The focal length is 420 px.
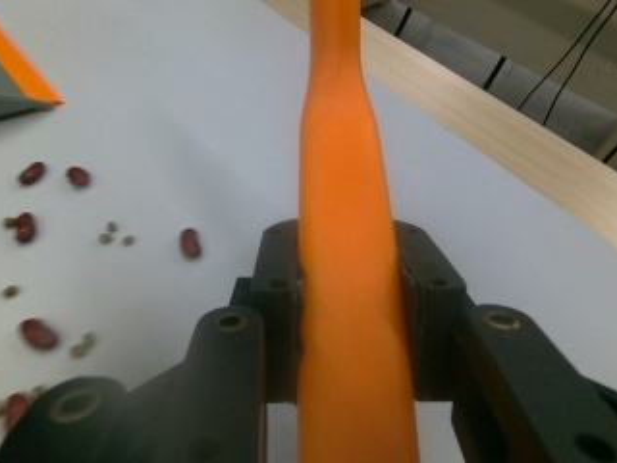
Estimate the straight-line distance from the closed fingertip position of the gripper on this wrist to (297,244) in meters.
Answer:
0.022

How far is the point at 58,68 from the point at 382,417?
0.924 ft

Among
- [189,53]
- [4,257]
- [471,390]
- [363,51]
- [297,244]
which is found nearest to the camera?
[471,390]

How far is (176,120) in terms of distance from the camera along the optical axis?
24.0 centimetres

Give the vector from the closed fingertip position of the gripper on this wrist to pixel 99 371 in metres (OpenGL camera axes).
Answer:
(-0.083, -0.044, -0.037)

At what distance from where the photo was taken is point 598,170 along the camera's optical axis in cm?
30.0

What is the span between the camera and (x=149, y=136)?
22.9cm

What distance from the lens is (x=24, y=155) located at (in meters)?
0.208

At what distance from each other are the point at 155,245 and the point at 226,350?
13.5cm

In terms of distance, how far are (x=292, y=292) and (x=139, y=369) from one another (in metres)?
0.104

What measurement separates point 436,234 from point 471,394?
151 millimetres

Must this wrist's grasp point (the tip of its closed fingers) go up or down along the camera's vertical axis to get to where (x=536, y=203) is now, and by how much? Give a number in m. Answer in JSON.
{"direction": "up", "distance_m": 0.022}

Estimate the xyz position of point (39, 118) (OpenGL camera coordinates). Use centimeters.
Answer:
(-14.7, 6.2, -22.6)

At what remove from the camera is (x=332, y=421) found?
0.239 ft

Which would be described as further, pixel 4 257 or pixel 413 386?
pixel 4 257

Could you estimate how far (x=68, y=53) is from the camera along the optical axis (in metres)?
0.266

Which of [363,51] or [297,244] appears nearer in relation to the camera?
[297,244]

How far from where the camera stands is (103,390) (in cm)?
6.0

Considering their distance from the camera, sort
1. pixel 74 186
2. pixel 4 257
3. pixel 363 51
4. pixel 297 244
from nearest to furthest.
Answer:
pixel 297 244 < pixel 4 257 < pixel 74 186 < pixel 363 51

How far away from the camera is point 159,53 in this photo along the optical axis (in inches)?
11.02

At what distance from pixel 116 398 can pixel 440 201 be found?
199 millimetres

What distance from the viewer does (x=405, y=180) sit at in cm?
23.4

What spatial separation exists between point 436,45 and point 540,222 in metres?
1.716

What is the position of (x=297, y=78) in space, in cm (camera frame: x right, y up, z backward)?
(-0.7, 10.4, -28.3)

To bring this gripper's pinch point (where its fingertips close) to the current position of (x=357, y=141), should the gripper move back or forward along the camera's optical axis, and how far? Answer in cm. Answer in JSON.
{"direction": "back", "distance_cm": 2.0}

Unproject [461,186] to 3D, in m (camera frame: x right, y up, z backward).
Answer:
(0.087, 0.026, -0.237)
